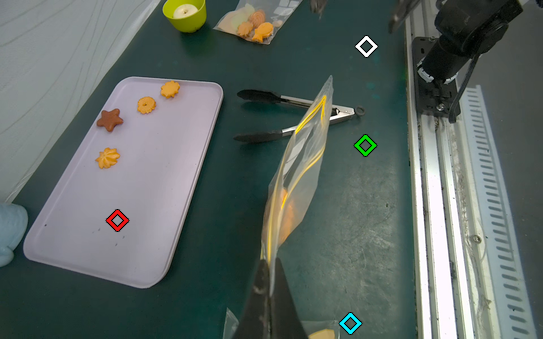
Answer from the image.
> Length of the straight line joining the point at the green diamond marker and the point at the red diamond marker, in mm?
458 mm
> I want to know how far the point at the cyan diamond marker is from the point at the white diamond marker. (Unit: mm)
507 mm
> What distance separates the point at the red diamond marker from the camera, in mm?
332 mm
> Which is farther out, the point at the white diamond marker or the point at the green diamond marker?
The point at the white diamond marker
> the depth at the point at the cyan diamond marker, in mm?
251 mm
